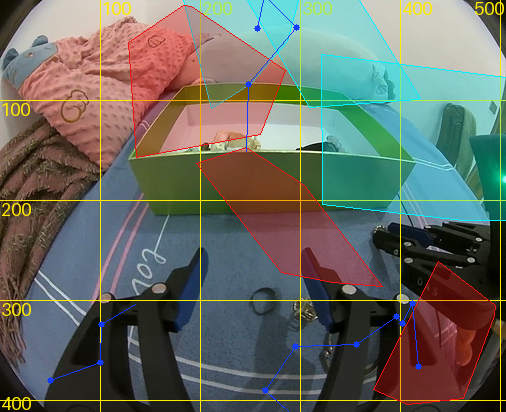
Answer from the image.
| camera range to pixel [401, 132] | 14.9 in |
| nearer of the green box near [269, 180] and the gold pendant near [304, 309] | the gold pendant |
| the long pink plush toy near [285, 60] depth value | 15.3 in |
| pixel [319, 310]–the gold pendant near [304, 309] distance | 2.1 in |
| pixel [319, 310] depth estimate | 3.0 in |
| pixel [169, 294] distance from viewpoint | 2.8 in |
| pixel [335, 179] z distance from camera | 6.4 in |
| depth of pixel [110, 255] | 5.8 in |
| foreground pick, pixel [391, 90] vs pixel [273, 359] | pixel [273, 359] |
